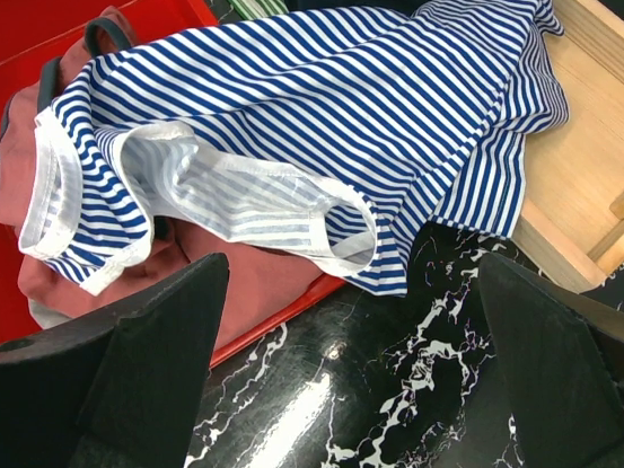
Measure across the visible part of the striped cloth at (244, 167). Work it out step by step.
Actual span ≈ 43.7 cm
Edges: (33, 198), (561, 122)
Span in the image = √((561 − 33)² + (198 − 122)²) = 533 px
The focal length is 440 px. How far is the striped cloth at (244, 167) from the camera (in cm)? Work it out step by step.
Distance = focal length × actual span ÷ span in the image = 440 × 43.7 ÷ 533 = 36.1 cm
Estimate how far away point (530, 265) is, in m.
0.424
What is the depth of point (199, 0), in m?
0.421
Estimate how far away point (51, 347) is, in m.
0.070
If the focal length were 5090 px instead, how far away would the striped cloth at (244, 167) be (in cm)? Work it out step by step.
Distance = focal length × actual span ÷ span in the image = 5090 × 43.7 ÷ 533 = 417.3 cm
